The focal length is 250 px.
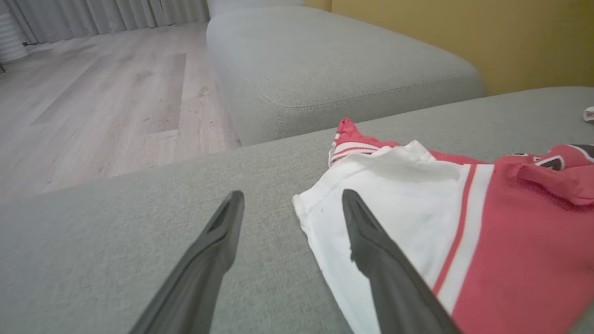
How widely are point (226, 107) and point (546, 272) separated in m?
1.188

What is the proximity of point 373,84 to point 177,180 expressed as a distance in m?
0.411

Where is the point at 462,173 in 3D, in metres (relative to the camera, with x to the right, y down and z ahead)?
(0.113, 0.005, 0.169)

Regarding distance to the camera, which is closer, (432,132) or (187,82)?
(432,132)

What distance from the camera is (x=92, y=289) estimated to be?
0.501ft

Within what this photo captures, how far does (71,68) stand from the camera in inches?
69.01

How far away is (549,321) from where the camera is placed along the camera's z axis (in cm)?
11.8

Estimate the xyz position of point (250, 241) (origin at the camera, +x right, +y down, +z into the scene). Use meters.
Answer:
(-0.033, 0.054, 0.175)

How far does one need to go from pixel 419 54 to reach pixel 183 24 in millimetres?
3065

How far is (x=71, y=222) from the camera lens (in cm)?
20.3

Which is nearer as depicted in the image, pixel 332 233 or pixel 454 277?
pixel 454 277

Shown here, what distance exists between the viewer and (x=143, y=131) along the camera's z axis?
1.033 metres

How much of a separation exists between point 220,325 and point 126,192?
0.574 ft

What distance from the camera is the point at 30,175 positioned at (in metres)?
0.824

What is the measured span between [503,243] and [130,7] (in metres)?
3.656

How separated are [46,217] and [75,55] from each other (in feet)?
8.832

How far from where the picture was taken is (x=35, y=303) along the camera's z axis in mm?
146

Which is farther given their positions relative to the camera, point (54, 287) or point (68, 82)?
point (68, 82)

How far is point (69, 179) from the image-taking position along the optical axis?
2.628ft

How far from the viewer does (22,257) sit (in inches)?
6.89

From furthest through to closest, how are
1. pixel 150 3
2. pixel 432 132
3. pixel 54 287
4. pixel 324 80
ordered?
pixel 150 3 > pixel 324 80 > pixel 432 132 > pixel 54 287

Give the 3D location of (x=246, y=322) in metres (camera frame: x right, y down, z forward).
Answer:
(-0.028, 0.087, 0.132)

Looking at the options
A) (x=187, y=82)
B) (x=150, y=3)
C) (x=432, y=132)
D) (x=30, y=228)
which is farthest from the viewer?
(x=150, y=3)
